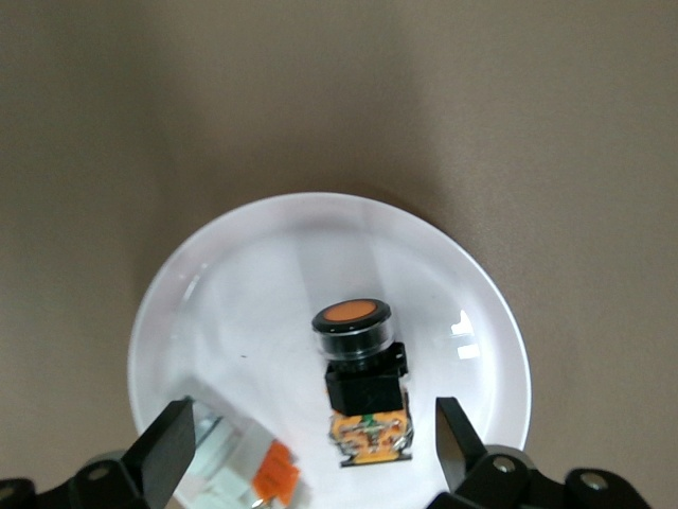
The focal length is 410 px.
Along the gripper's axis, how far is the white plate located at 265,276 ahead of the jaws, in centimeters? 3.6 centimeters
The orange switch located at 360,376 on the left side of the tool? nope
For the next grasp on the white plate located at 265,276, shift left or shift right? left
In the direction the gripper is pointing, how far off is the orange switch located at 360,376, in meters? 0.008 meters
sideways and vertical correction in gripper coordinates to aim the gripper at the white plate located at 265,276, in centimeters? left by 2.5 centimeters and up by 4.6 centimeters
